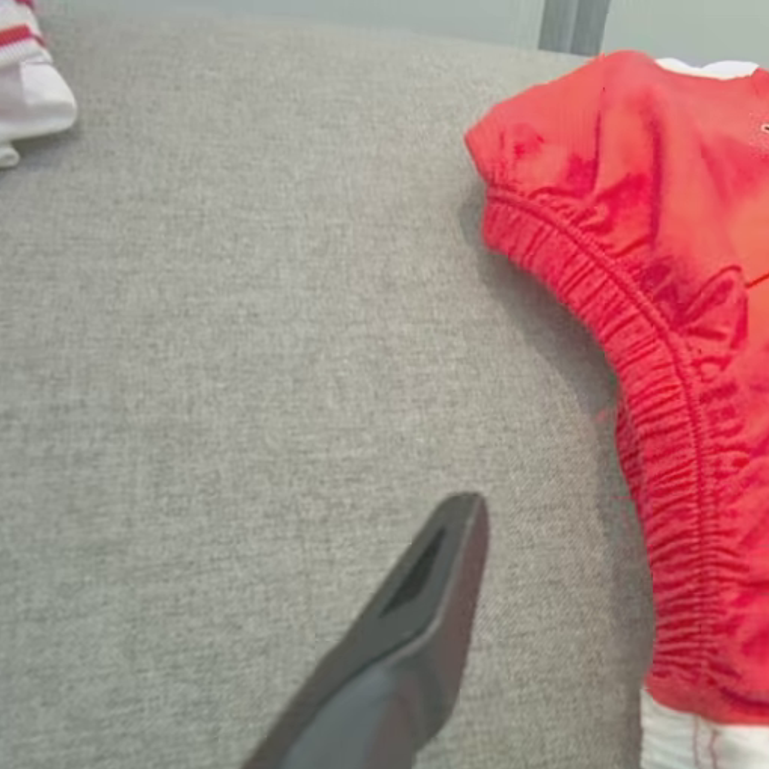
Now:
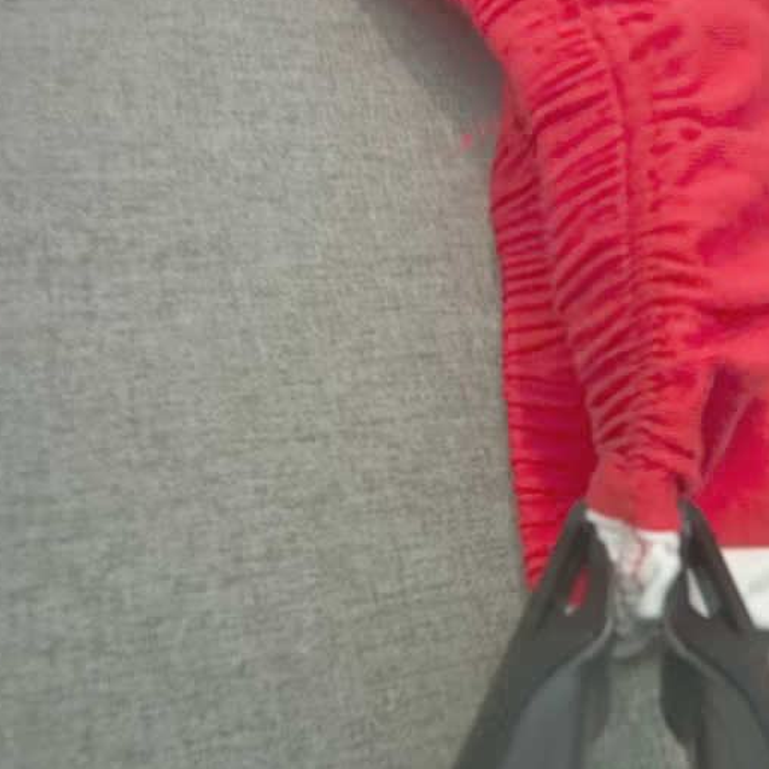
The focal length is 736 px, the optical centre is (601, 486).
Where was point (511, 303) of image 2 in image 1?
[616, 544]
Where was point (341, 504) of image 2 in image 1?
[501, 698]
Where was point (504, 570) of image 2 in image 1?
[613, 747]
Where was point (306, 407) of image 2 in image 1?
[475, 626]
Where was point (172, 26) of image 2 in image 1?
[364, 331]
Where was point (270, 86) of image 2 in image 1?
[434, 376]
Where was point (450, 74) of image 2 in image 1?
[557, 356]
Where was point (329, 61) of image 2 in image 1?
[473, 352]
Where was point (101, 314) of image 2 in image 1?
[337, 560]
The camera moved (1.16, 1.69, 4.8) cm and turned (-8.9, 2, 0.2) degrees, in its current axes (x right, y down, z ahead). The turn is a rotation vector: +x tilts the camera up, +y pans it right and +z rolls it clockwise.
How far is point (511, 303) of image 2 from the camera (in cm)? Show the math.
In image 1: (616, 544)
Lens distortion: small
Without the rotation = (616, 544) rotated by (8.9, -2, -0.2) degrees = (590, 429)
Parallax in y = 429 - 303 = 126 px
Pixels from centre = 429 - 486 = -57 px
Depth = (focal length * move down - pixels from centre * move ahead) / parallax = (736 * 1.69 - (-57) * 4.8) / 126 = (1243.84 - (-273.6)) / 126 = 1517.44 / 126 = 12.0 cm
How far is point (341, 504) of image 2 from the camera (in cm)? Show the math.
In image 1: (501, 698)
Lens distortion: small
Without the rotation = (501, 698) rotated by (8.9, -2, -0.2) degrees = (479, 580)
Parallax in x = 479 - 341 = 138 px
Pixels from centre = 479 - 601 = -122 px
Depth = (focal length * move right - pixels from centre * move ahead) / parallax = (736 * 1.16 - (-122) * 4.8) / 138 = (853.76 - (-585.6)) / 138 = 1439.36 / 138 = 10.4 cm
